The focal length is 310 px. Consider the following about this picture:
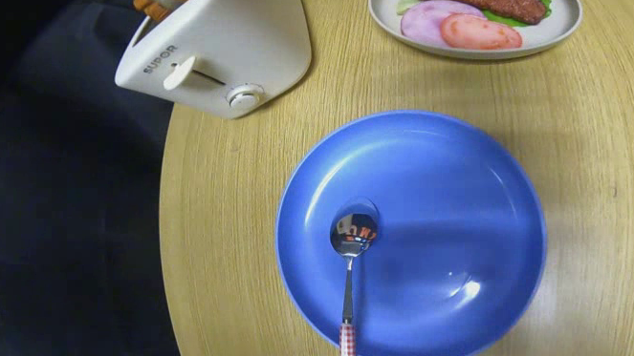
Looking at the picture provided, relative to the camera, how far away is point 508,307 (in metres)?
0.169

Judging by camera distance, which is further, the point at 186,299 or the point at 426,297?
the point at 186,299

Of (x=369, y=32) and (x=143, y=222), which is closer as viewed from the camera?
(x=369, y=32)

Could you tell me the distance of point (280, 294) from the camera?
0.297 metres

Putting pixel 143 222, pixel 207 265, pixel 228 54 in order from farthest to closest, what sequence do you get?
pixel 143 222 → pixel 207 265 → pixel 228 54

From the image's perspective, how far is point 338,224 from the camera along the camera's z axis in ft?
0.829

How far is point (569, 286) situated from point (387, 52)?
0.293 metres

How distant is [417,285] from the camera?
0.219 metres

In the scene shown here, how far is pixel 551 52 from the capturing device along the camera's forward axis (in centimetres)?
20.5

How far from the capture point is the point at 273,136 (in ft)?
1.089

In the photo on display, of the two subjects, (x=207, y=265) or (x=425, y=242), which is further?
(x=207, y=265)

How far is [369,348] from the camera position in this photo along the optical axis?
0.217 meters

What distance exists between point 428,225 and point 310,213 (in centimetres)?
10.4

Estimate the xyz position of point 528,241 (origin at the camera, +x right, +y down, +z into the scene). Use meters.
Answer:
(0.143, 0.045, 0.174)

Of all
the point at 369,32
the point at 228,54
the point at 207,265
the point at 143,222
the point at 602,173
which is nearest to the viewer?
the point at 602,173

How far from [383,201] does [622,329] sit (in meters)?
0.239

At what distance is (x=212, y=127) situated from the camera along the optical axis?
0.391m

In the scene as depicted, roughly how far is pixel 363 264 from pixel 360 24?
29.0cm

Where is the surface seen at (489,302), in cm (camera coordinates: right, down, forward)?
(12.3, 10.1, 18.4)

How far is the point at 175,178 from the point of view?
1.388ft

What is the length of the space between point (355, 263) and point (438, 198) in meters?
0.093

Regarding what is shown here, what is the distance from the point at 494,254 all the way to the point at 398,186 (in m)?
0.097

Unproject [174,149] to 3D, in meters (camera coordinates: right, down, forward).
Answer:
(-0.215, -0.061, 0.436)
